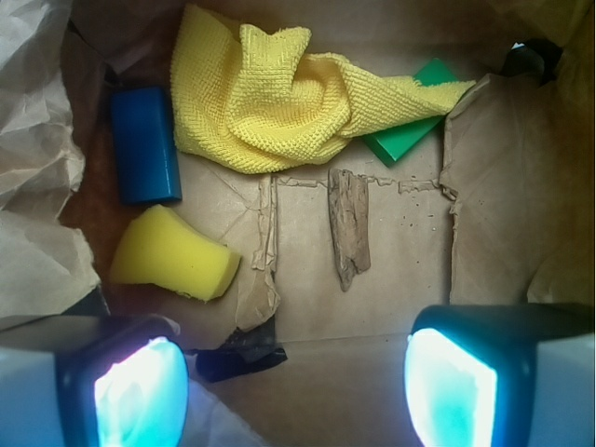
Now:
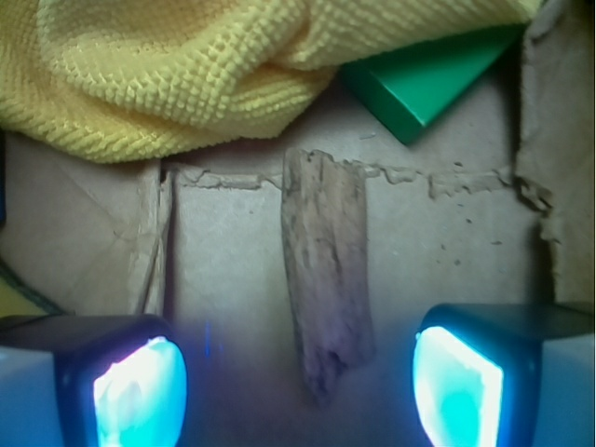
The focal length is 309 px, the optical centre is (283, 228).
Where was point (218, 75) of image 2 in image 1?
[314, 144]
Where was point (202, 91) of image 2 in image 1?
[307, 149]
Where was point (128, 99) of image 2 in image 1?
[273, 150]
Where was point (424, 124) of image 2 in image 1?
[395, 160]
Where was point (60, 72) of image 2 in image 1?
[238, 134]
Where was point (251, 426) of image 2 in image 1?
[312, 300]
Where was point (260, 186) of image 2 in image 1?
[316, 186]
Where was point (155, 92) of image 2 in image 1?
[287, 149]
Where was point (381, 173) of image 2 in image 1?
[375, 180]
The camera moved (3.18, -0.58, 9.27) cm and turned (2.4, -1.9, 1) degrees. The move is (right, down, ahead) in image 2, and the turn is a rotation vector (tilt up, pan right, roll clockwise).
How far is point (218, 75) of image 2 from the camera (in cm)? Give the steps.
Match in image 1: (314, 144)
Lens distortion: small
With the camera's turn undone = (314, 144) rotated by (-2.4, 1.9, -1) degrees = (323, 157)
Parallax in x = 323 - 218 = 105 px
Pixels from centre = 323 - 283 = 40 px
Depth = (focal length · move right - pixels from centre · move ahead) / parallax = (309 · 3.18 - 40 · 9.27) / 105 = (982.62 - 370.8) / 105 = 611.82 / 105 = 5.8 cm
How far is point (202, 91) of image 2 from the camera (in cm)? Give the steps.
Match in image 1: (307, 149)
Lens distortion: small
With the camera's turn undone = (307, 149) rotated by (-2.4, 1.9, -1) degrees = (316, 162)
Parallax in x = 316 - 202 = 114 px
Pixels from centre = 316 - 283 = 33 px
Depth = (focal length · move right - pixels from centre · move ahead) / parallax = (309 · 3.18 - 33 · 9.27) / 114 = (982.62 - 305.91) / 114 = 676.71 / 114 = 5.9 cm
